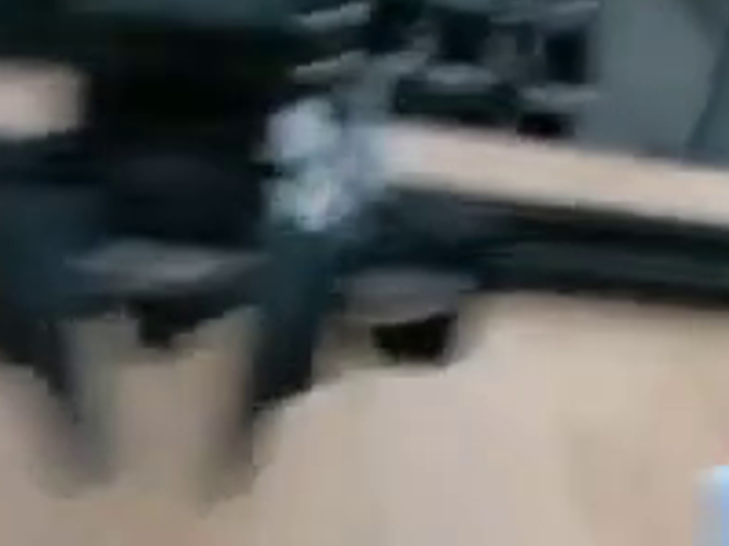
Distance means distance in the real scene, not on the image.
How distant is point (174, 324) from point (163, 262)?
21 mm

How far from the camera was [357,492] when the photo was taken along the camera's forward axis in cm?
47.0

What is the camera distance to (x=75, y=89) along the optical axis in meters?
0.35

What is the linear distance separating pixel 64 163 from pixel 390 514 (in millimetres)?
192

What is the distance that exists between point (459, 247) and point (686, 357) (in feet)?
0.89

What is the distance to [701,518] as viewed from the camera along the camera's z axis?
18.85 inches

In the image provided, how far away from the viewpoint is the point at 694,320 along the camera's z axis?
24.31 inches

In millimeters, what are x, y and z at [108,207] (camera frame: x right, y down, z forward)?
(-66, -16, 336)

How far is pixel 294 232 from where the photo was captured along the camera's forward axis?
1.075ft

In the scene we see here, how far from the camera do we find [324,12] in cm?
34.1

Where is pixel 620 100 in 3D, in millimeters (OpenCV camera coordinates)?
(668, -442, 3054)

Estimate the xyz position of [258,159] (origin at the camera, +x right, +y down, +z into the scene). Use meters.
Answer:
(-0.027, -0.031, 0.347)

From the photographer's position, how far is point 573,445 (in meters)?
0.51

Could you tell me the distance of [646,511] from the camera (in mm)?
480

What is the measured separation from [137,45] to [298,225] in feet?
0.20

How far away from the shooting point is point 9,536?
0.43m
